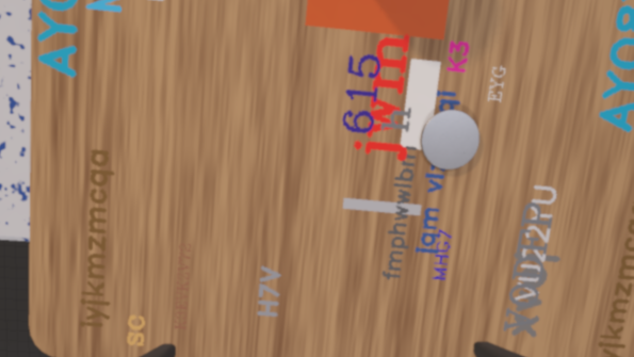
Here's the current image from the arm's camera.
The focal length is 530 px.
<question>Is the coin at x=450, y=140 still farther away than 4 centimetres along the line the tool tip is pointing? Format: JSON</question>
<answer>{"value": true}</answer>
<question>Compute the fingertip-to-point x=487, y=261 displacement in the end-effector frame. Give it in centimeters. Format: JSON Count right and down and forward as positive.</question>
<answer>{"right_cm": 7.9, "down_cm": -0.7, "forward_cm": 8.7}</answer>
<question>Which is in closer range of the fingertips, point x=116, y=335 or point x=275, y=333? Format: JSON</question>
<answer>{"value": "point x=275, y=333"}</answer>
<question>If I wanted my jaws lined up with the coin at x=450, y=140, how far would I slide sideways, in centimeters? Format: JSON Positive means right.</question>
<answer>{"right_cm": 5.9}</answer>
